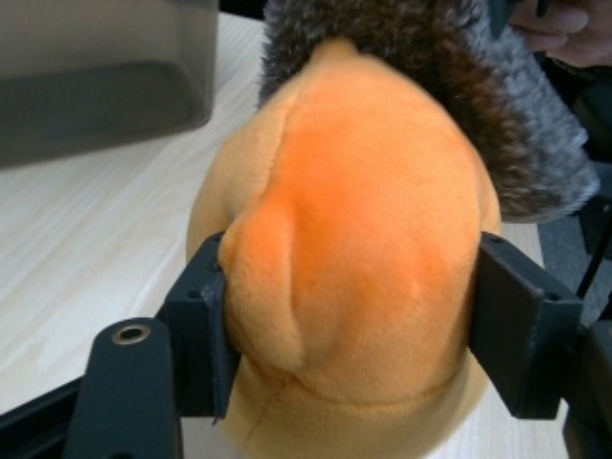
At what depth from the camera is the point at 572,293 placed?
0.230 ft

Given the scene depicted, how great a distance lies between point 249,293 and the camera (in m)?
0.078

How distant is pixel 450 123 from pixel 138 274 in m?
0.195

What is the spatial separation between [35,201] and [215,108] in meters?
0.155

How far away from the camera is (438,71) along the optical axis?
133 millimetres

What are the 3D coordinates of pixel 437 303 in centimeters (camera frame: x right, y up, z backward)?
(2.6, -1.4, -8.1)

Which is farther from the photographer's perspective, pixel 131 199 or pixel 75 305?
pixel 131 199

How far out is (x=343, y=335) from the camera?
0.256ft

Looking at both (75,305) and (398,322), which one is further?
(75,305)

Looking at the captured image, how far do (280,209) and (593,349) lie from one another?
0.058m

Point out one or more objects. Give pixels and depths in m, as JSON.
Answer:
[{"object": "orange plush toy", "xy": [360, 220], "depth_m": 0.080}]

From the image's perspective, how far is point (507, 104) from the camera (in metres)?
0.131

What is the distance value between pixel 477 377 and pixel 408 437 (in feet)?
0.101

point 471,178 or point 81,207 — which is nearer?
point 471,178

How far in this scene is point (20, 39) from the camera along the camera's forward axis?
0.228 metres

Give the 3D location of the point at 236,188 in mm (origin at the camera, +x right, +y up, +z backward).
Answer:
(-16, 10, -97)

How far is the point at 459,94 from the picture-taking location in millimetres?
134

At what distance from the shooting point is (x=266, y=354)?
8.0cm
